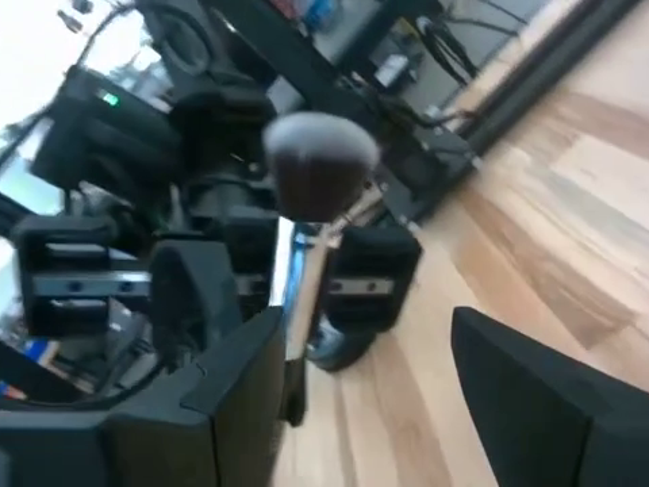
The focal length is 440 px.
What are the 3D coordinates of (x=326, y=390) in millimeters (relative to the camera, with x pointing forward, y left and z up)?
(500, -2, -168)

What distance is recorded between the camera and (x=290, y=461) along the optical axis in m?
0.47

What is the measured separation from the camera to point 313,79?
475 mm

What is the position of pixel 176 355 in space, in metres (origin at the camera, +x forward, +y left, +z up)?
(0.190, 0.064, -0.048)

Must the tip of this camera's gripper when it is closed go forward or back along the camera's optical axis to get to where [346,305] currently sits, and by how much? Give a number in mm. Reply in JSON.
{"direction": "forward", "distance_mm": 130}

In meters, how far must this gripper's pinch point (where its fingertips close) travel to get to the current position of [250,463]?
0.04

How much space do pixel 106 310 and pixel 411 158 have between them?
41.1 cm

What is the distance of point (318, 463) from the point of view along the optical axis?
43.9cm

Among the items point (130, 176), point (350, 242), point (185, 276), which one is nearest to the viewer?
point (185, 276)

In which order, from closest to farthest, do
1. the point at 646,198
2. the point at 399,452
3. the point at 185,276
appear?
the point at 185,276, the point at 646,198, the point at 399,452

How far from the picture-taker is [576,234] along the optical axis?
0.35 m

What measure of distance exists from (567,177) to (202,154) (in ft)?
1.05

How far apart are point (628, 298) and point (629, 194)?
0.09 metres

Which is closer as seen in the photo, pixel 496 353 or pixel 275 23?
pixel 496 353

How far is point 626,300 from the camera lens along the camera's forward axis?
0.953 feet

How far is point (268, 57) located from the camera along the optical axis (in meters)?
0.46

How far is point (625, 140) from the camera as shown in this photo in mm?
370

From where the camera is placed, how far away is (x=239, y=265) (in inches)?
8.49

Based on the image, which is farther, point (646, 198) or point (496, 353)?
point (646, 198)

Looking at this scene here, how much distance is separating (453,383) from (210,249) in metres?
0.26

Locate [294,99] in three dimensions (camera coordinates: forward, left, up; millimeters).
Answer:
(488, 34, 160)

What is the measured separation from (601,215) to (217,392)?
36.9cm

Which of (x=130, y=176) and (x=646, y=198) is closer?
(x=130, y=176)

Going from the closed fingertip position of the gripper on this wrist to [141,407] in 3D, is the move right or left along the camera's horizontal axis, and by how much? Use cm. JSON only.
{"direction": "left", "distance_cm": 3.6}

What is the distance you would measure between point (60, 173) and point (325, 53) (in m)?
0.84

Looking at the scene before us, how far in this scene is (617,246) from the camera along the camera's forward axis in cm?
31.8

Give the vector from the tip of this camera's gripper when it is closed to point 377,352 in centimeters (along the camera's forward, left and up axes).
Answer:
(35.8, -4.6, -9.7)
